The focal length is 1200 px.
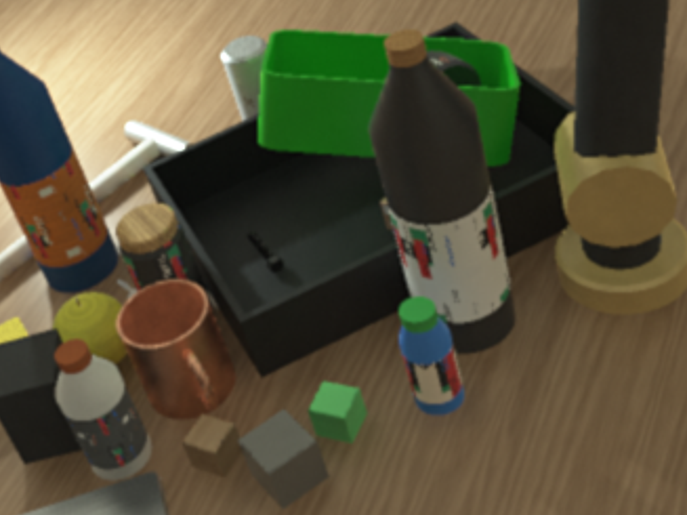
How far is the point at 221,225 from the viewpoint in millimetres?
1331

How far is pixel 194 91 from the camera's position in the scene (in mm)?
1561

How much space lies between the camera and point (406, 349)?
1035 millimetres

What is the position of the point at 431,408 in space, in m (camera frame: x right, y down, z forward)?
(0.073, 0.129, 1.073)

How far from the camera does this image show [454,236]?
1032 millimetres

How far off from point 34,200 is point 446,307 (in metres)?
0.438

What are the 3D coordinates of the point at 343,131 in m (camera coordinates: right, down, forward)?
(0.000, -0.123, 1.178)

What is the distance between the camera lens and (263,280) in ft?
4.097

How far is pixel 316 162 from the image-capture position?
4.530 ft

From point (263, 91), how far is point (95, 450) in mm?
379

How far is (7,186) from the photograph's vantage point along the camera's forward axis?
1210mm

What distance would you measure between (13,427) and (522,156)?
0.599 m

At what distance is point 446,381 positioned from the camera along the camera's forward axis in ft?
3.455

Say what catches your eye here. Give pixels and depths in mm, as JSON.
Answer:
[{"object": "block", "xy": [213, 444], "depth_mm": 1054}, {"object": "box", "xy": [30, 396], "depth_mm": 1072}, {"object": "bottle", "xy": [429, 358], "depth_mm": 1031}]
